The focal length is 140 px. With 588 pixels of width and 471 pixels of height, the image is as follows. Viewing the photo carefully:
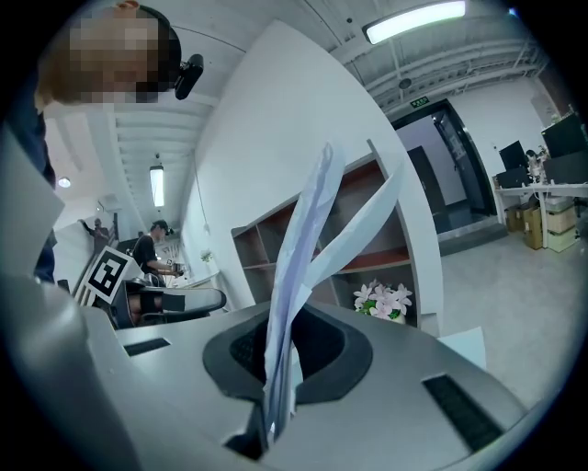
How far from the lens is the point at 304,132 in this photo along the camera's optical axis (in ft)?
1.747

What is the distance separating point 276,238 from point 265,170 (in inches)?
15.26

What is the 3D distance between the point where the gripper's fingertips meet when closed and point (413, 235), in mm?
462

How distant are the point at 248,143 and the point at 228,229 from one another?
737 mm

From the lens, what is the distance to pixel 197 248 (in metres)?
2.292

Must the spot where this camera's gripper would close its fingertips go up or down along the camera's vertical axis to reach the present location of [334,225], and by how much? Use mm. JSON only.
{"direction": "up", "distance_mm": 81}

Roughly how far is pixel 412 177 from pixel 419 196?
62 mm

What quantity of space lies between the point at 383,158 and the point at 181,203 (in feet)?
12.840

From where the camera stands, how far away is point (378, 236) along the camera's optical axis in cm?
43.6

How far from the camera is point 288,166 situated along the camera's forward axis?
627mm

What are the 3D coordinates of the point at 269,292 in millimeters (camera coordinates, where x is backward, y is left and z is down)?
(-921, 178, 415)

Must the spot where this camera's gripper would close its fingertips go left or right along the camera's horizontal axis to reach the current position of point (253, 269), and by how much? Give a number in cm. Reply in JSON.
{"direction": "left", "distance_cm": 27.3}

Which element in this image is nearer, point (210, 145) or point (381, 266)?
point (381, 266)

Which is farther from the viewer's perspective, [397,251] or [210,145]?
[210,145]

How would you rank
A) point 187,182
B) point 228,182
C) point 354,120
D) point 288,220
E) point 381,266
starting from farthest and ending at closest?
1. point 187,182
2. point 228,182
3. point 288,220
4. point 354,120
5. point 381,266

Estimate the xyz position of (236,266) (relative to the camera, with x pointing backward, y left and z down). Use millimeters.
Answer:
(-1233, 552, 316)

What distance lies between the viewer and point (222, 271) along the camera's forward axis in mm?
1551

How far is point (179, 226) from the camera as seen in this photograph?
373.6cm

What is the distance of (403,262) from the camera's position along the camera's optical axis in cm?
29.4

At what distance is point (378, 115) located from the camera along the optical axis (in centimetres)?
34.3

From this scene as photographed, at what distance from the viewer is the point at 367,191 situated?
43.4cm

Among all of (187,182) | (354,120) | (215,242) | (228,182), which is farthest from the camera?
(187,182)

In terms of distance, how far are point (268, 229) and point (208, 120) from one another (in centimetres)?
162.1

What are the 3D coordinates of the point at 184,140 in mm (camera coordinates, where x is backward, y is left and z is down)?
(-1365, 1493, -1245)

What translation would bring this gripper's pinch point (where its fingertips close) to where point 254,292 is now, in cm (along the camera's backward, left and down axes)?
(-74.5, 25.7, 34.2)

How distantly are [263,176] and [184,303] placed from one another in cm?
75.1

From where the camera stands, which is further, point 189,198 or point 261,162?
point 189,198
